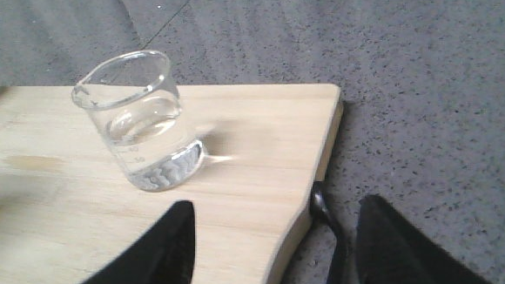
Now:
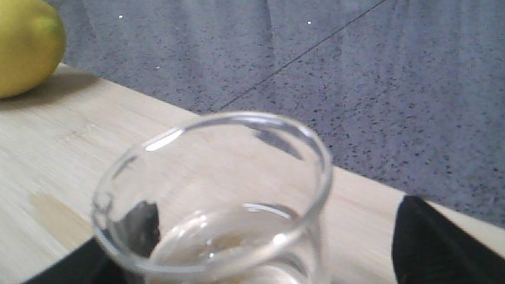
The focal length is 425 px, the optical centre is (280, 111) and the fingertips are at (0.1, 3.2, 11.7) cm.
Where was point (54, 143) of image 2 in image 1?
[0, 132]
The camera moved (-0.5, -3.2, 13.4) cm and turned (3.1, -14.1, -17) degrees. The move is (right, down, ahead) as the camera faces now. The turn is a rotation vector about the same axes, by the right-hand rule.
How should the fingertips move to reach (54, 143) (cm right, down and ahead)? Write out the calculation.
Same point in image 1: (0, 132)
Lens distortion: small
Without the rotation = (0, 132) rotated by (-3.1, 14.1, 17) degrees = (132, 92)
Shift in x = 132 − 54 = 78 px
Pixels from centre = 132 − 280 = -148 px
Depth = (focal length × move right − pixels from centre × move ahead) / shift = (425 × (-0.5) − (-148) × 13.4) / 78 = (-212.5 − (-1983.2)) / 78 = 1770.7 / 78 = 22.7 cm
Right of the camera = (x − centre x) × depth / focal length = (54 − 280) × 22.7 / 425 = -12.1 cm
Down from the camera = (y − centre y) × depth / focal length = (143 − 111) × 22.7 / 425 = 1.7 cm
Offset = (right, down, depth) − fingertips = (-12.1, 1.7, 22.7) − (0.1, 3.2, 11.7) = (-12.2, -1.5, 11.0) cm
Between the fingers? no
